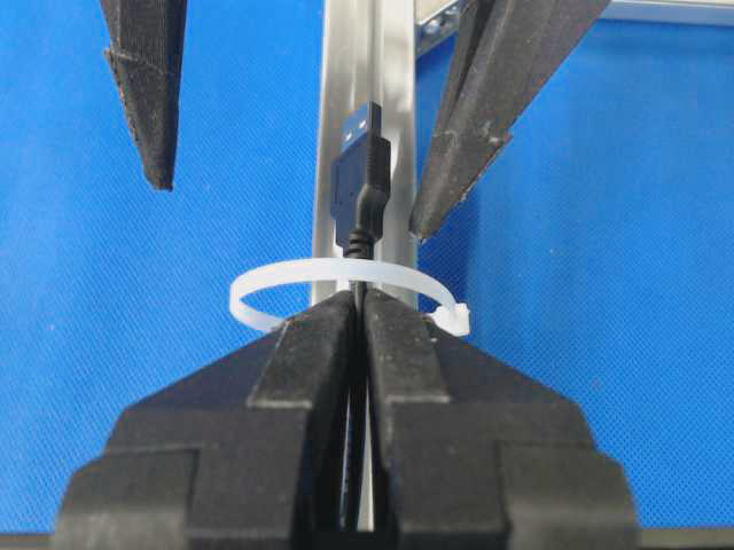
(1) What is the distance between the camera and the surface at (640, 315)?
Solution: 235 mm.
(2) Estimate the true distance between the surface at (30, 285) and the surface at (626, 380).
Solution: 186 mm.
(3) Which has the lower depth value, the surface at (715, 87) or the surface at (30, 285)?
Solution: The surface at (30, 285).
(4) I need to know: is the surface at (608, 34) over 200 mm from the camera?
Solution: Yes.
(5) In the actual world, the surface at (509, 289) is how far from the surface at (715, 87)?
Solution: 118 mm.
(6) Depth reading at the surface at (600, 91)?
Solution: 274 mm.
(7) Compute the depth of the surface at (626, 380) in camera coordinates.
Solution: 226 mm.
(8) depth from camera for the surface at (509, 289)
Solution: 238 mm.
